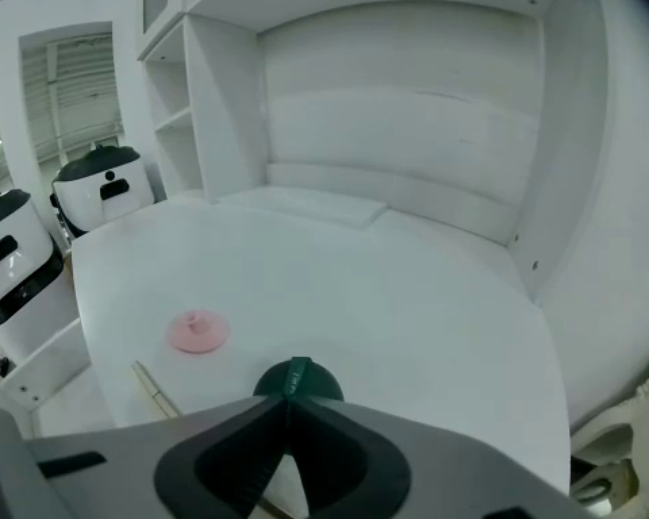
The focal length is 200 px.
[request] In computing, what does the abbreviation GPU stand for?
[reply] Graphics processing unit
[request] From where the camera is, is pixel (463, 343) the more distant one compared to pixel (354, 416)? (yes/no)
[reply] yes
[request] the depth at the spot near (153, 391), in inches? A rough figure will do.
[reply] about 4 inches
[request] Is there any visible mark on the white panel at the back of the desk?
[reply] Yes, there is a faint dark scuff or scratch on its right side.
[request] I'd like the distance from the camera to pixel (277, 308). I need it in inches. A rough figure will do.
[reply] about 7 inches
[request] What depth would a depth sensor at the camera report for pixel (268, 322), in inches? A rough figure will do.
[reply] about 7 inches
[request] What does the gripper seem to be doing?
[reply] Holding or reaching for a dark green object
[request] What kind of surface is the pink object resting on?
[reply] It is resting on a plain white tabletop or desk.
